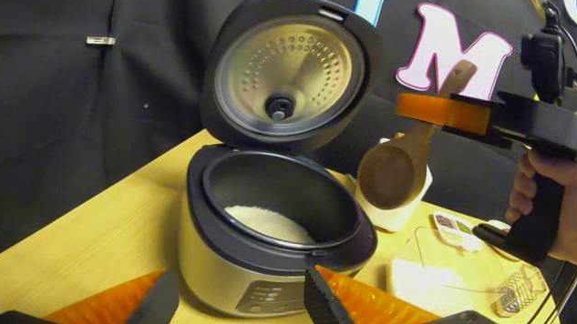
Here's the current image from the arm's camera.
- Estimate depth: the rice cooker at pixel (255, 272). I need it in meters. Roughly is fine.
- ~0.25 meters.
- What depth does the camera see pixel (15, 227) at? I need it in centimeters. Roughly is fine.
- ~57 centimeters.
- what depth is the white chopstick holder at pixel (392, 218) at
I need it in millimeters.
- ~597 millimeters.
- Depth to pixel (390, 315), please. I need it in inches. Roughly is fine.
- ~4 inches.
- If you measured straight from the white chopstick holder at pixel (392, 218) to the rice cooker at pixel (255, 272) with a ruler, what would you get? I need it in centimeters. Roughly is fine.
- ~43 centimeters.
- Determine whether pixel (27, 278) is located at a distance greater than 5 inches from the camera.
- Yes.
